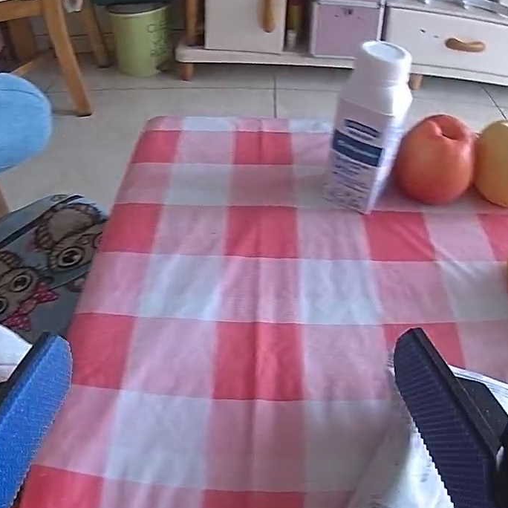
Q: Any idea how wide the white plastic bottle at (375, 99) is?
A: 2.1 inches, roughly.
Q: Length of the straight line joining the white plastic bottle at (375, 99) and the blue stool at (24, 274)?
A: Estimated: 19.2 inches.
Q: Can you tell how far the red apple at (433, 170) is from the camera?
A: About 13.8 inches from the camera.
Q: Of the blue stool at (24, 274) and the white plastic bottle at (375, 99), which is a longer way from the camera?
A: The blue stool is deeper.
